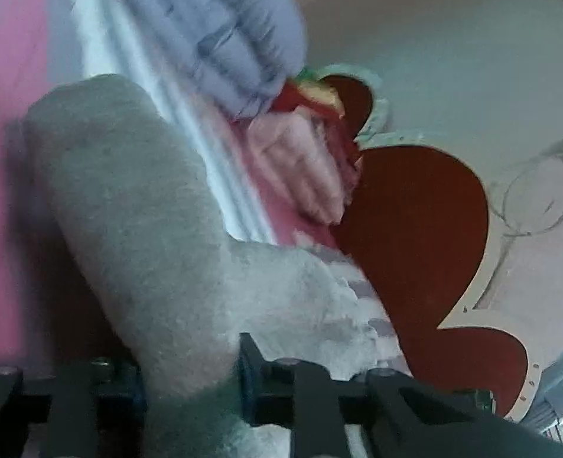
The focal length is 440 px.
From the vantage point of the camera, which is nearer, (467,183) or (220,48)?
(220,48)

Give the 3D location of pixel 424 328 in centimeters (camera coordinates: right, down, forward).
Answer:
(43.0, 28.5, 124.1)

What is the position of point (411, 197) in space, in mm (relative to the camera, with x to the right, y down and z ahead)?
(419, -99, 1376)

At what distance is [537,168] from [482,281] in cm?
46.0

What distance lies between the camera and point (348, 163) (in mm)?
1327

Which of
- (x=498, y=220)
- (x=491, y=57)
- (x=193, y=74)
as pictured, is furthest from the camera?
(x=491, y=57)

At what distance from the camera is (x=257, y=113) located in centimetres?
101.6

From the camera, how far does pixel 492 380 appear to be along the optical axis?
1.147m

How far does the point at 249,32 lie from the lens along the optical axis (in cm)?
82.7

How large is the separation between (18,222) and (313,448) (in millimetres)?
145

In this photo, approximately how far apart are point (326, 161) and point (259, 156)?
0.659 ft

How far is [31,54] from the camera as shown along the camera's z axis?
8.98 inches

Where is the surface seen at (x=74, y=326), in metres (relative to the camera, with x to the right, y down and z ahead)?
(-0.080, 0.039, 0.157)

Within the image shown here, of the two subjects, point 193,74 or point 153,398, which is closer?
point 153,398

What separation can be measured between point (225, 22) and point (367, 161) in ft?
2.636

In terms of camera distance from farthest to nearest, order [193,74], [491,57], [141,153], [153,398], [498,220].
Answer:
[491,57] → [498,220] → [193,74] → [141,153] → [153,398]

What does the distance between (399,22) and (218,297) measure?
190.2cm

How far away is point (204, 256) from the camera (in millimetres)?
141

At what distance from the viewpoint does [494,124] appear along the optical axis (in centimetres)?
143.9

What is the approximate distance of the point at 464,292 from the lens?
1.243m

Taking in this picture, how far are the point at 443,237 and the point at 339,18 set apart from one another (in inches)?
43.82

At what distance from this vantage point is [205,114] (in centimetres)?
70.5

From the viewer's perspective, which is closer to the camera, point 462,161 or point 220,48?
point 220,48
